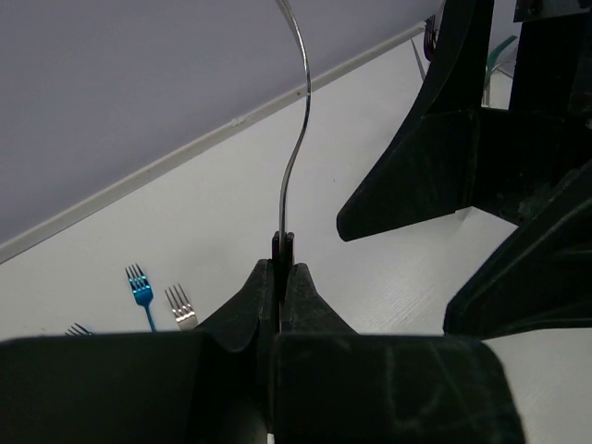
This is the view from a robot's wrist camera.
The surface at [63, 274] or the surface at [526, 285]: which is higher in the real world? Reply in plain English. The one that's higher is the surface at [526, 285].
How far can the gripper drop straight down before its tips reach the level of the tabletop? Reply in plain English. To bring its tips level with the tabletop, the hand must descend 13.1 inches.
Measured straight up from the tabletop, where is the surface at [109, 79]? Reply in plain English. Relative to the tabletop, the height of the surface at [109, 79] is 6.5 inches.
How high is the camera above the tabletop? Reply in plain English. The camera is 18.4 inches above the tabletop.
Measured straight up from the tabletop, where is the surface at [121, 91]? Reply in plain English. Relative to the tabletop, the height of the surface at [121, 91] is 5.6 inches.
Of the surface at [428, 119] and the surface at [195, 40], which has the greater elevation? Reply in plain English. The one that's higher is the surface at [428, 119].
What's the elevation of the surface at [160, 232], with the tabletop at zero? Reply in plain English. Measured up from the tabletop, the surface at [160, 232] is at 0.0 inches.
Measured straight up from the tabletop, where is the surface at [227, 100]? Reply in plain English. Measured up from the tabletop, the surface at [227, 100] is at 1.6 inches.
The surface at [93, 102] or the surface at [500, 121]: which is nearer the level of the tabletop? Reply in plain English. Of the surface at [93, 102] and the surface at [500, 121], the surface at [93, 102] is lower.
